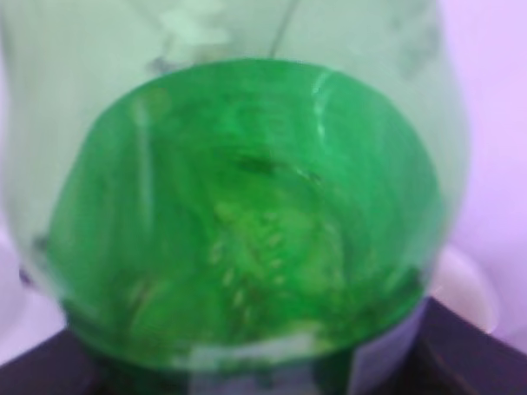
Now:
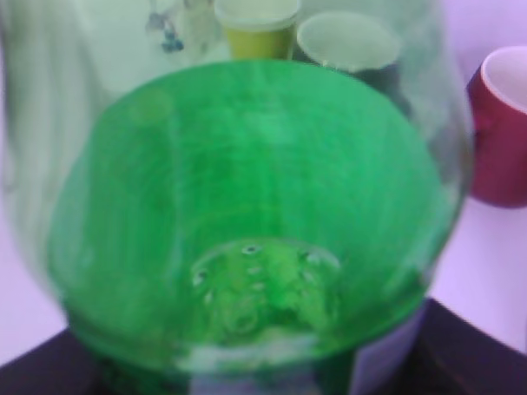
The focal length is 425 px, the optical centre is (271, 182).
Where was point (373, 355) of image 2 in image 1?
on the gripper
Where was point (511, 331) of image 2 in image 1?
out of view
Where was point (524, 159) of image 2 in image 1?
hidden
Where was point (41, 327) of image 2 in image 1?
out of view
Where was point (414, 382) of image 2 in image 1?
on the gripper
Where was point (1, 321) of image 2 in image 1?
out of view
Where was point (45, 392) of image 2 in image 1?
on the gripper
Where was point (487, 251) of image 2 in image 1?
out of view
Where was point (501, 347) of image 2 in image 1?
on the gripper
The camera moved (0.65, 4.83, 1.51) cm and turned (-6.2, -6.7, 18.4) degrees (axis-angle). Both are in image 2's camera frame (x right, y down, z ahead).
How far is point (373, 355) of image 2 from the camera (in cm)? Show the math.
Same point in image 1: it moves with the camera, so can't triangulate
Depth ≈ 8.6 cm
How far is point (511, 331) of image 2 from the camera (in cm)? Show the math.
Same point in image 1: out of view, so can't triangulate
Depth ≈ 28.3 cm
